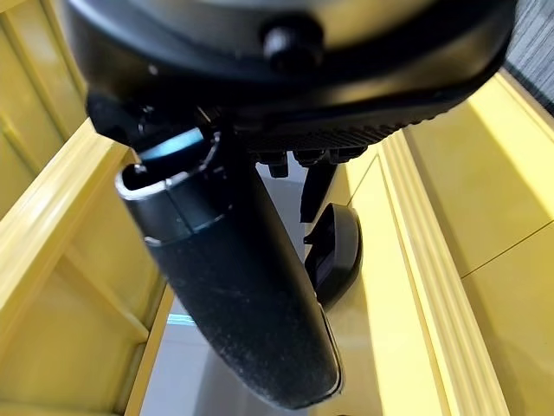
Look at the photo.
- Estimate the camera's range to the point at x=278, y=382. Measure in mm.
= 71
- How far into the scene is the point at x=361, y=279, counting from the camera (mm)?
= 344
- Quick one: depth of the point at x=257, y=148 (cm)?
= 7.1
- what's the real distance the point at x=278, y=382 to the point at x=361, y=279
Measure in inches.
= 11.7
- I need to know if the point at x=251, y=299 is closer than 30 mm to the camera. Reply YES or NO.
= NO
